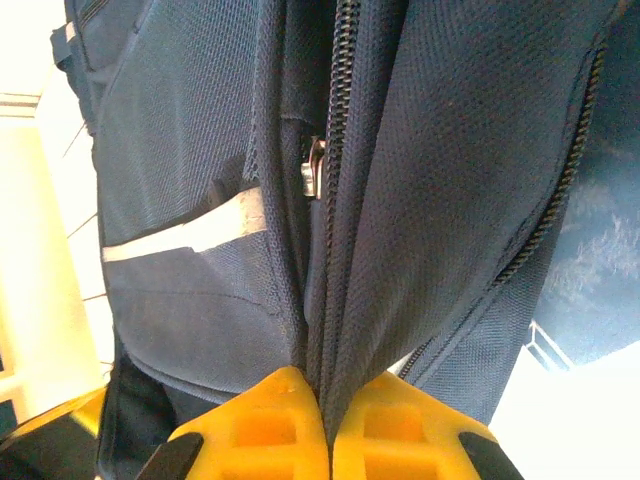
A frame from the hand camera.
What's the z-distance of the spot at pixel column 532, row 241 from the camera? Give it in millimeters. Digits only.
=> 91
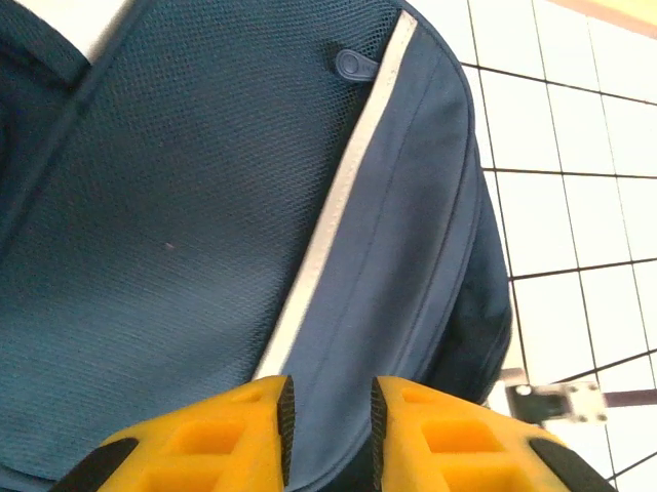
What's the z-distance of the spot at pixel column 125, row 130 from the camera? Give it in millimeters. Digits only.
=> 154
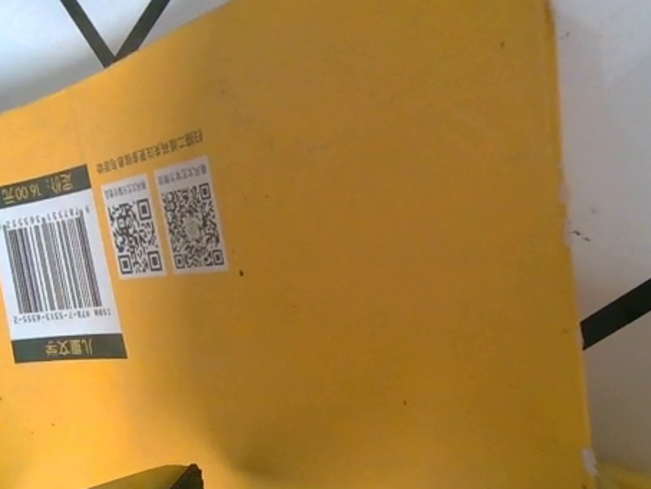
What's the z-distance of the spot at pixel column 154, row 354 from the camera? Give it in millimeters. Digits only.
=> 109
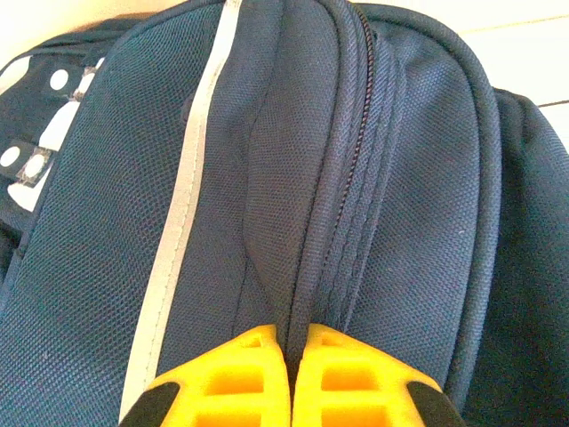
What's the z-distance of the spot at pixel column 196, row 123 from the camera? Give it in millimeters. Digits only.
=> 124
